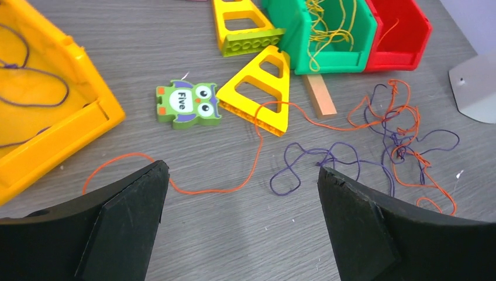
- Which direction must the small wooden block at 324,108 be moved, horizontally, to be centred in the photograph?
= left
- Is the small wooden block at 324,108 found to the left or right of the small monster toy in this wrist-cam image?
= right
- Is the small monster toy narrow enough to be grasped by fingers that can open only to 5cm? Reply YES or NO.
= NO
